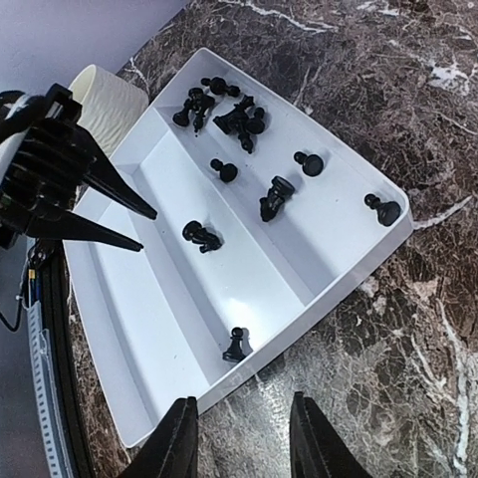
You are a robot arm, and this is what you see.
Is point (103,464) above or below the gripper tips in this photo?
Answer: In the photo, point (103,464) is below the gripper tips.
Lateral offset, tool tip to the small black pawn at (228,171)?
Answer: About 0.013 meters to the left.
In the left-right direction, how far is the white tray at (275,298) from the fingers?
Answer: About 0.021 meters to the right.
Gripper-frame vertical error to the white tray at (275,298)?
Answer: It's 0.046 meters down in the gripper's frame.
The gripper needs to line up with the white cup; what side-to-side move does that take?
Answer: Best guess: 0.148 meters to the left.
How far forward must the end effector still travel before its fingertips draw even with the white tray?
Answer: 0.126 meters along the approach axis.
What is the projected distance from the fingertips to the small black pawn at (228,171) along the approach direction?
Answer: Approx. 0.208 meters.
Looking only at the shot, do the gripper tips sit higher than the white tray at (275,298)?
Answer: No.
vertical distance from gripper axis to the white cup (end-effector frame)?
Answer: Go 0.076 meters up.
